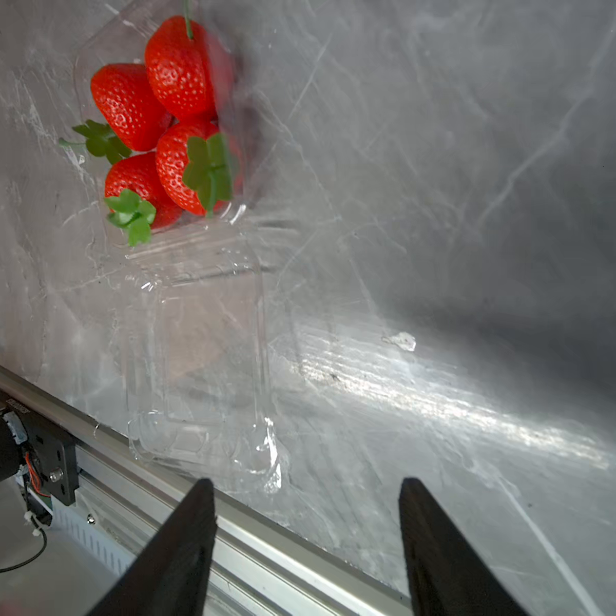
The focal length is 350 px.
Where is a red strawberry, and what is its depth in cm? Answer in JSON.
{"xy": [179, 56], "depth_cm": 14.6}
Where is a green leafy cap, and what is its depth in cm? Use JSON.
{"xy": [134, 212], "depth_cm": 17.5}
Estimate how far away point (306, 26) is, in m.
0.151
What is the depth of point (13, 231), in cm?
31.7
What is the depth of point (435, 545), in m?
0.070
